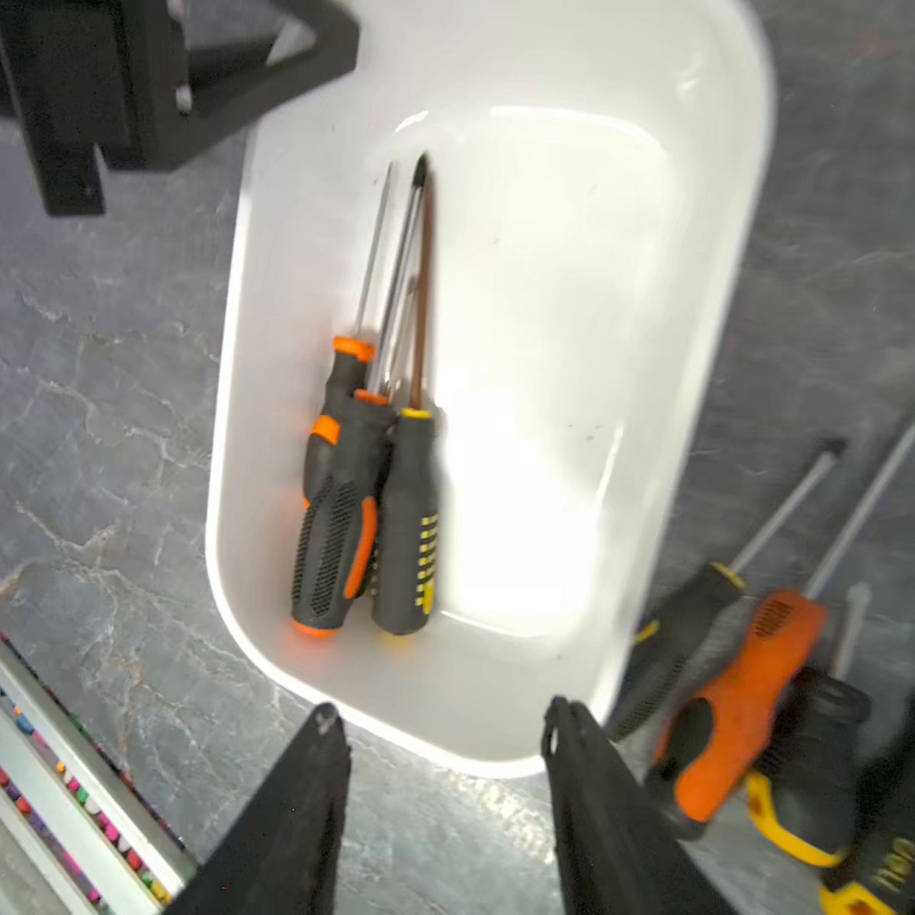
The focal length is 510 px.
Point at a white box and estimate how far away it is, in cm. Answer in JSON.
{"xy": [619, 238], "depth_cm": 20.4}
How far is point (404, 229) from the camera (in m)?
0.227
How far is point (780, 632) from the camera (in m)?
0.202
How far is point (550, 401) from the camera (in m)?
0.223
